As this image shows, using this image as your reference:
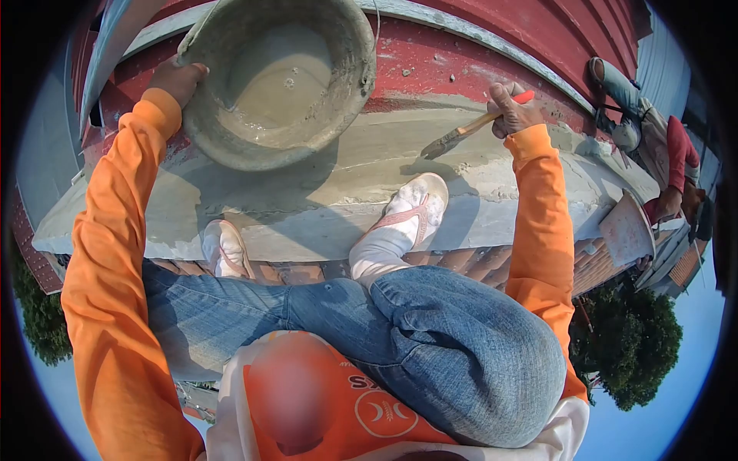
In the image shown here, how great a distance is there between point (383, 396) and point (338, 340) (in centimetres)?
10.4

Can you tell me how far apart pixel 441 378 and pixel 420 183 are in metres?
0.30

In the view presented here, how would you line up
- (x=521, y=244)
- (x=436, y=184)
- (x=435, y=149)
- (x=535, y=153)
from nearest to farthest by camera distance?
(x=535, y=153) → (x=521, y=244) → (x=435, y=149) → (x=436, y=184)

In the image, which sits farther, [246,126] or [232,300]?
[246,126]

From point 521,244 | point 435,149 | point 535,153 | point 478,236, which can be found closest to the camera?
point 535,153

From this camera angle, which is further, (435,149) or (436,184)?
(436,184)

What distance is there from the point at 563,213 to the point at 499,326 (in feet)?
0.67

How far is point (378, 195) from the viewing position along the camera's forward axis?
16.11 inches

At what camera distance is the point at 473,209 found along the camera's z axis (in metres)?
0.44

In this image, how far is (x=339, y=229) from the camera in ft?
1.47

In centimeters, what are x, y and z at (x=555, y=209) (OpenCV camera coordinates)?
(23.6, -3.6, 23.5)

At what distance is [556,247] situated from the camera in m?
0.24

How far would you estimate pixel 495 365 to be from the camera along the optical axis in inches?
4.44

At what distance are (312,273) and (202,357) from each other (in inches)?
22.01

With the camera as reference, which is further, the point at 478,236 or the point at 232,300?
the point at 478,236

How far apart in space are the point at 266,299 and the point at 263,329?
2.24 inches

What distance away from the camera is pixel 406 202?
381mm

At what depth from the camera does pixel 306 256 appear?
1.654 feet

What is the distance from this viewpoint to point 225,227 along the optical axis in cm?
39.8

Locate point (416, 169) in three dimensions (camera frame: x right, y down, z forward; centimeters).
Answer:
(8.7, -13.3, 44.8)

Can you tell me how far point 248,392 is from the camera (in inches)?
5.17

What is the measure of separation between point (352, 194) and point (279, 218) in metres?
0.14

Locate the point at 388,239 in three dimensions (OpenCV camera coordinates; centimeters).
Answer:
(2.6, 0.4, 39.4)
